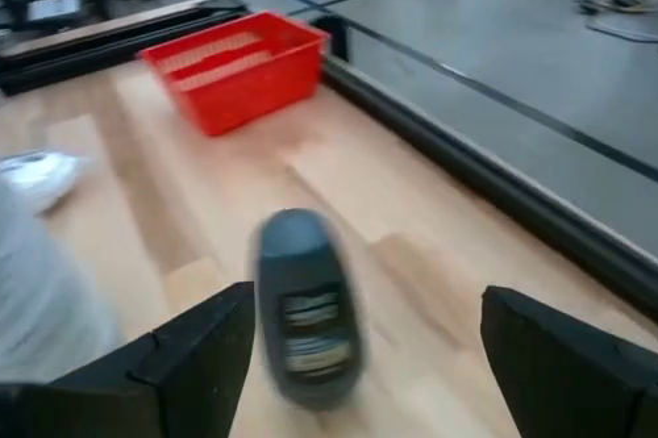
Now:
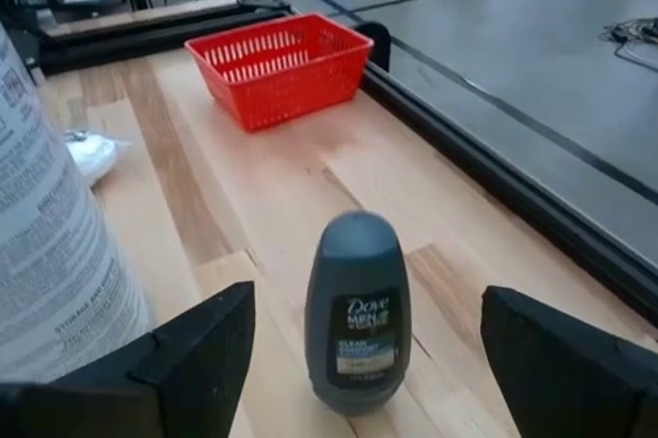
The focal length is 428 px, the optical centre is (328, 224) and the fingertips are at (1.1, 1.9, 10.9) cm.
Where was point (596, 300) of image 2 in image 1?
[574, 286]
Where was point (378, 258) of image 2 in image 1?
[315, 254]
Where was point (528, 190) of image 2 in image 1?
[490, 172]
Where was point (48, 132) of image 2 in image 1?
out of view
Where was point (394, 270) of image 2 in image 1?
[331, 265]
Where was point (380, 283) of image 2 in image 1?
[320, 279]
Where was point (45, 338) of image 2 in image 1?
out of view
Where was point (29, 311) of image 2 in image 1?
out of view
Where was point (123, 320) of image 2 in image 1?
[80, 337]
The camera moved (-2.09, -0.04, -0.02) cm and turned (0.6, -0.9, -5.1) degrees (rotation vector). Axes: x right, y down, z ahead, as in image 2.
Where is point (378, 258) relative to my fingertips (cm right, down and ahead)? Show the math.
In image 1: (315, 254)
Lens distortion: small
Without the rotation = (315, 254) rotated by (-0.6, 0.9, 5.1) degrees = (319, 258)
Disparity in x = 319 − 378 = -59 px
Pixels from centre = 319 − 328 = -9 px
Depth = (focal length × move right − pixels from centre × move ahead) ÷ disparity = (428 × (-2.09) − (-9) × (-0.02)) ÷ (-59) = (-894.52 − 0.18) ÷ (-59) = -894.7 ÷ (-59) = 15.2 cm
Right of the camera = (x − centre x) × depth ÷ focal length = (378 − 328) × 15.2 ÷ 428 = 1.8 cm
Down from the camera = (y − centre y) × depth ÷ focal length = (258 − 224) × 15.2 ÷ 428 = 1.2 cm
From the fingertips = (right, down, depth) − fingertips = (1.8, 1.2, 15.2) − (1.1, 1.9, 10.9) = (0.7, -0.7, 4.3) cm
Would the fingertips close on that exact spot? no
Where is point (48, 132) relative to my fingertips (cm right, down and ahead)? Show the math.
In image 1: out of view, so can't triangulate
Depth by eye ≈ 15.8 cm
Right of the camera ≈ -10.5 cm
Down from the camera ≈ -3.5 cm
From the fingertips = (right, down, depth) − fingertips = (-10.5, -3.5, 15.8) − (1.1, 1.9, 10.9) = (-11.6, -5.4, 4.9) cm
Would the fingertips close on that exact spot? no
